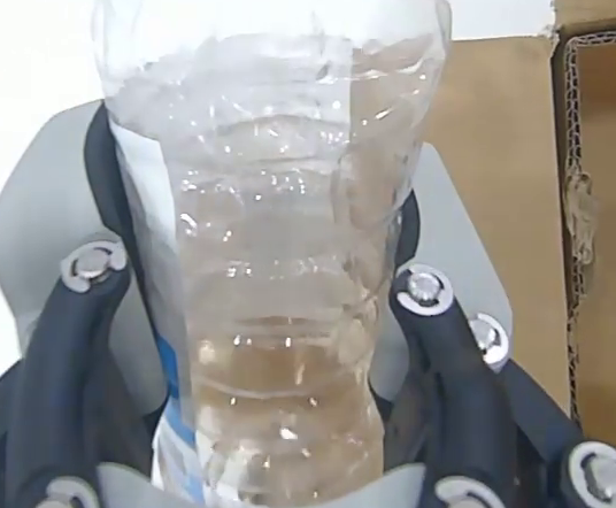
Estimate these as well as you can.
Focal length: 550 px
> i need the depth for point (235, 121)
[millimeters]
85 mm.
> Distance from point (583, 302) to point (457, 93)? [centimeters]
20.2 cm.
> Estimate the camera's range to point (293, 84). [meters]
0.083 m.
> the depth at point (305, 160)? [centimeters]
9.0 cm.
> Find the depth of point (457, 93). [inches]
7.3 in.
